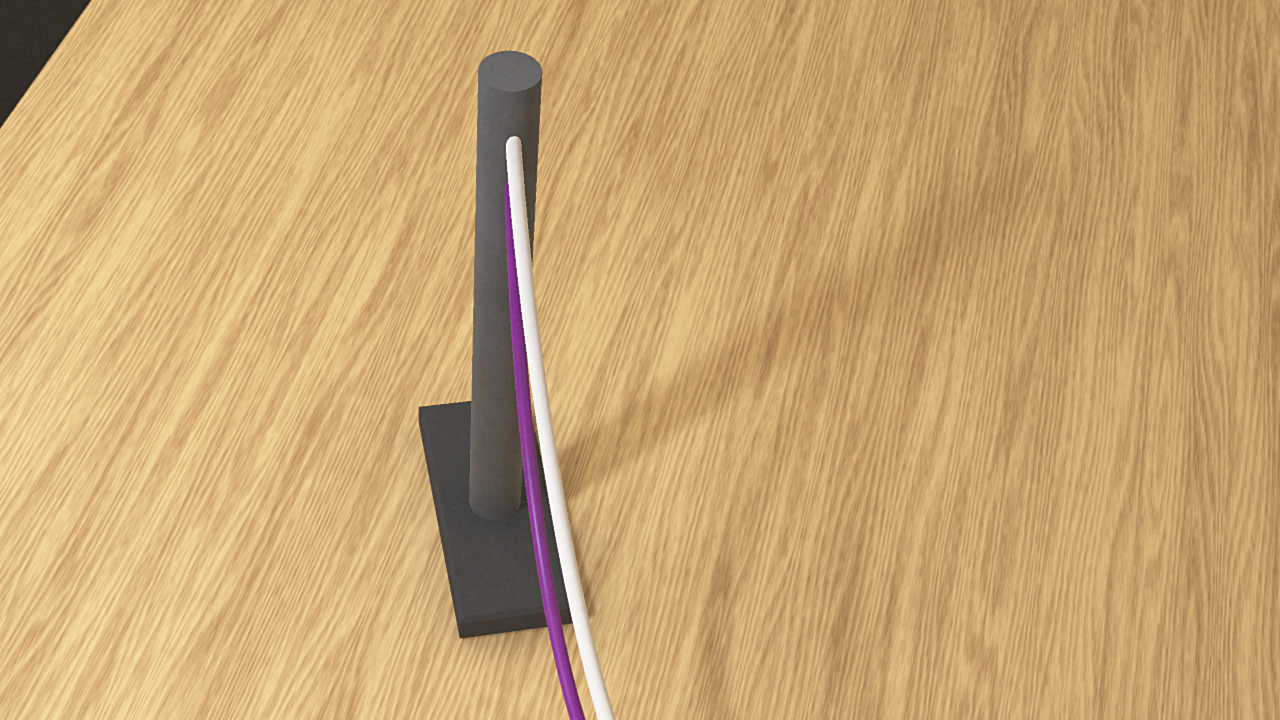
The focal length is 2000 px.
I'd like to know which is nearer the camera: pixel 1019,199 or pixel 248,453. pixel 248,453
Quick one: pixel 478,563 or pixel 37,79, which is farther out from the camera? pixel 37,79
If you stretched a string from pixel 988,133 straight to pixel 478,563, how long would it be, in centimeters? 41.7
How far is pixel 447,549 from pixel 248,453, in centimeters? 11.2
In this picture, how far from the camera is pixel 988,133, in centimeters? 110.3
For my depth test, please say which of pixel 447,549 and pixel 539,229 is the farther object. pixel 539,229
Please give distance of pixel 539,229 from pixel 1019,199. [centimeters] 25.9
